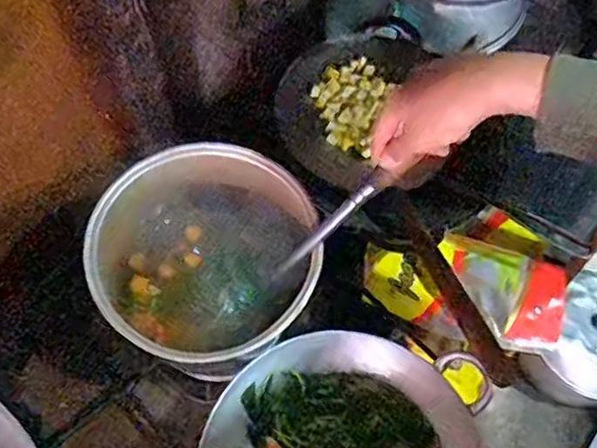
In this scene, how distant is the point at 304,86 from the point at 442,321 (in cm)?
38.5

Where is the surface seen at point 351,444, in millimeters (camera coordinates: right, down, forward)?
(56, 229, 642)

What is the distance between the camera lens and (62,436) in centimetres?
69.7

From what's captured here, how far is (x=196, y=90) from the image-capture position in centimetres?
84.3

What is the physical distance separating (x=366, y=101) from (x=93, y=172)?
38.7 centimetres

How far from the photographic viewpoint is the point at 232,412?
0.650 meters

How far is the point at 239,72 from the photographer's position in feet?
2.957

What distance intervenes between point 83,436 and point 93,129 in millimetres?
356

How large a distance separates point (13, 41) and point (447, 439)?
2.055ft

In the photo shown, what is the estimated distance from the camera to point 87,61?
2.334ft

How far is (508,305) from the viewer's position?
2.721ft

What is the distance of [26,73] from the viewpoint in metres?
0.706

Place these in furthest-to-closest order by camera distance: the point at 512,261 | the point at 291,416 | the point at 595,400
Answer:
the point at 595,400 → the point at 512,261 → the point at 291,416

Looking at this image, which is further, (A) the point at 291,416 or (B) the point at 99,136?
(B) the point at 99,136

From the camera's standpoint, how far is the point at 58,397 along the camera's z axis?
2.379ft

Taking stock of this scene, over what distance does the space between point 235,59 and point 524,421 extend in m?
1.042

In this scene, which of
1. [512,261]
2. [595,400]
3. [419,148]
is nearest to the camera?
[419,148]

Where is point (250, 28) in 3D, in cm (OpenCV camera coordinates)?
(-7.0, -28.5, 90.7)

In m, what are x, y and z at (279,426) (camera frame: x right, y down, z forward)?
(-0.020, 0.211, 0.648)

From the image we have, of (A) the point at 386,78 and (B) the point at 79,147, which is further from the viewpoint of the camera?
(A) the point at 386,78

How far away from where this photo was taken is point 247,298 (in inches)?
26.96

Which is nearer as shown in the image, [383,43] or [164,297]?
[164,297]

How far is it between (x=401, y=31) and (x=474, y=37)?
7.01 inches
